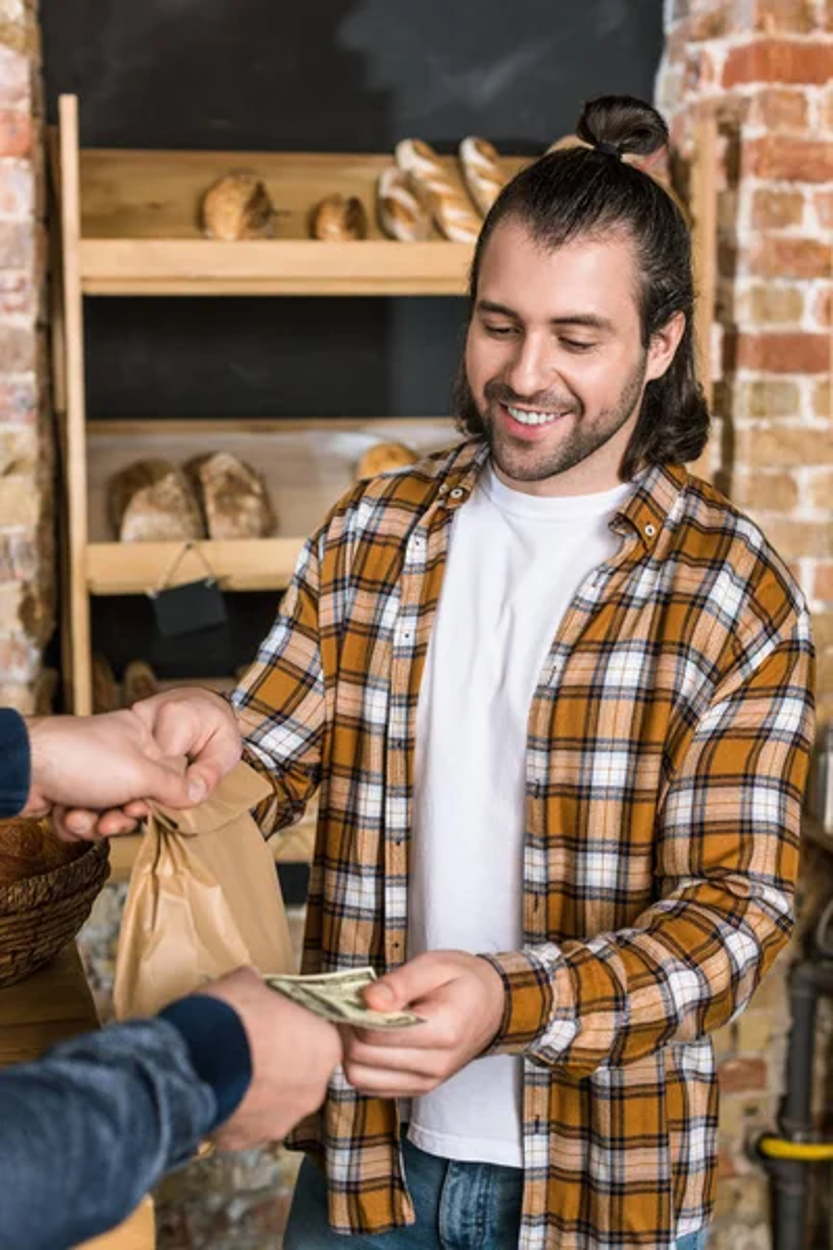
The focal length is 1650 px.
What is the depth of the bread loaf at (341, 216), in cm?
288.1
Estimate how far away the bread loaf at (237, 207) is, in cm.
285.7
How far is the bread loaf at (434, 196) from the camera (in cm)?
289.6
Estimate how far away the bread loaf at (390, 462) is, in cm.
293.9
